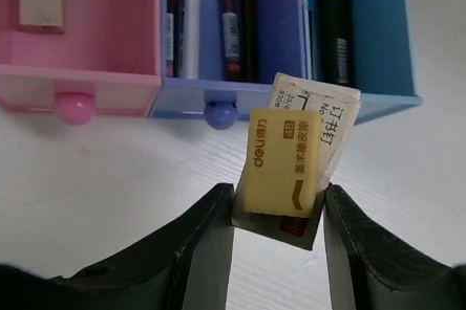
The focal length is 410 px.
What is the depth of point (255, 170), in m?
0.130
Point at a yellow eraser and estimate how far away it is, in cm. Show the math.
Location: (283, 138)
Endpoints: (276, 213), (287, 110)
Size in pixels = sqrt((287 - 276)^2 + (213 - 110)^2) = 104 px
Physical size: about 3.2 cm
Depth = focal length * physical size / size in pixels = 410 * 3.2 / 104 = 12.6 cm
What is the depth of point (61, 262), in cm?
22.0
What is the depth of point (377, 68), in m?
0.279
